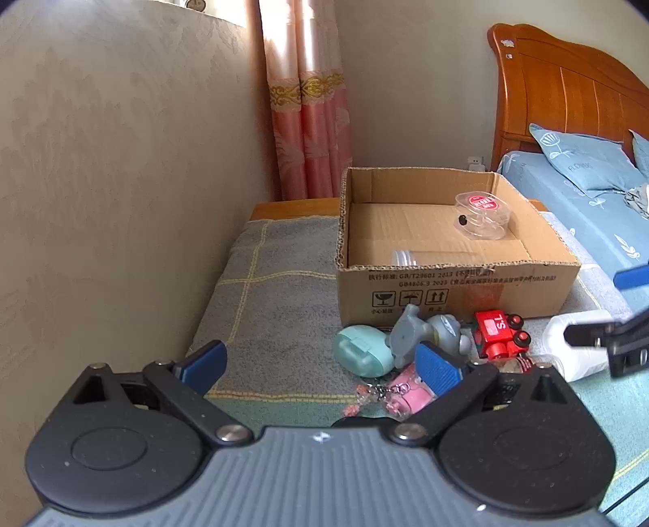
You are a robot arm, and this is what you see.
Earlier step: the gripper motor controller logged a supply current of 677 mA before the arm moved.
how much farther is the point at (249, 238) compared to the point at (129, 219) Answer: Roughly 21.7 cm.
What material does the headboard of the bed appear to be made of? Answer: The headboard appears to be made of wood.
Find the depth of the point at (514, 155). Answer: Close to 100.6 cm.
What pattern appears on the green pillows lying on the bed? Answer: The pillows are blue, with a pale leaf-like pattern.
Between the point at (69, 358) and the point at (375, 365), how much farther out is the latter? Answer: Just about 9.4 cm.
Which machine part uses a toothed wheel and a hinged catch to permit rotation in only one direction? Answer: A ratchet and pawl.
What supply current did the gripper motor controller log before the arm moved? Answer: The controller logged a supply current of 677 mA.
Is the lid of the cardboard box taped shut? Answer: No, the box is open.
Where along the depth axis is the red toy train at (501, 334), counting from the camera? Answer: I'd estimate 23.3 cm.
